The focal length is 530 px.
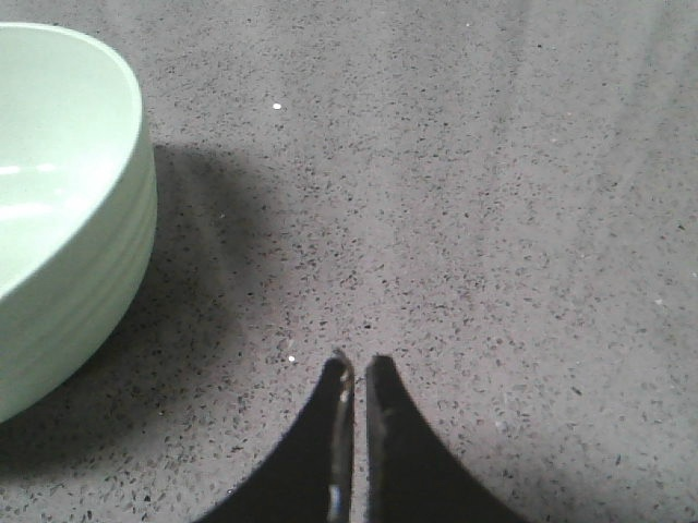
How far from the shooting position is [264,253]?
0.28m

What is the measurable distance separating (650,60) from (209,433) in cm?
36.4

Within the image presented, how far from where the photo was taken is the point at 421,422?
8.5cm

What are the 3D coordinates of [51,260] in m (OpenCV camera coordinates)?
(-0.085, 0.003, 0.153)

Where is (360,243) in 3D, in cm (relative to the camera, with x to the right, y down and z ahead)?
(0.4, -0.3, 27.7)

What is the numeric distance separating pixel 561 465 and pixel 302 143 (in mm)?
227

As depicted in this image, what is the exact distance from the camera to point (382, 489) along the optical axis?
0.07 meters

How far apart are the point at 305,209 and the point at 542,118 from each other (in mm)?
161

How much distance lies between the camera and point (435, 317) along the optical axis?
0.24 meters

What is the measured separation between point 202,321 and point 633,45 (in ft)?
1.14

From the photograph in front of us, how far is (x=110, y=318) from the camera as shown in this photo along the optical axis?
0.659 feet

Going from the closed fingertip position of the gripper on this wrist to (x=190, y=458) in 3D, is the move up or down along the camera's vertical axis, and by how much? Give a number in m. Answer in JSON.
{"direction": "down", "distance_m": 0.050}

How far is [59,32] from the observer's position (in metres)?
0.24

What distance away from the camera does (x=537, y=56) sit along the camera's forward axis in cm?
38.1

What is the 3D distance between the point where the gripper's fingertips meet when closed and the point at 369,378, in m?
0.02

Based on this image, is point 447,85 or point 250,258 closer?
point 250,258

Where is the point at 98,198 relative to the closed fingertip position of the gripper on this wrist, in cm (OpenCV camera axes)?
(-7.9, -4.8, 4.8)

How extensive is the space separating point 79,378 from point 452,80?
0.29 metres

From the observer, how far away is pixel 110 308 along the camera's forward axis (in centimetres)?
19.5

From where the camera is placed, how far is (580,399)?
0.22 m

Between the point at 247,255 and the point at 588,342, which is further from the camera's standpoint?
the point at 247,255

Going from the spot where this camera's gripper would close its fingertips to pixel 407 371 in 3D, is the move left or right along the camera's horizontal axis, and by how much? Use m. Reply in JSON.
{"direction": "right", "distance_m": 0.022}

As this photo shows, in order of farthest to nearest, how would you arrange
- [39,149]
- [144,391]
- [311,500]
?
[39,149], [144,391], [311,500]

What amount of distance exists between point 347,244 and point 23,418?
162 mm

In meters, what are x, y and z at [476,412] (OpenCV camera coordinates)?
(0.049, 0.065, 0.215)

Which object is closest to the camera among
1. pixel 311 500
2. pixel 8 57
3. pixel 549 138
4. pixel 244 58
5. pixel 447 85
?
pixel 311 500

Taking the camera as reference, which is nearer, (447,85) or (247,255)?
(247,255)
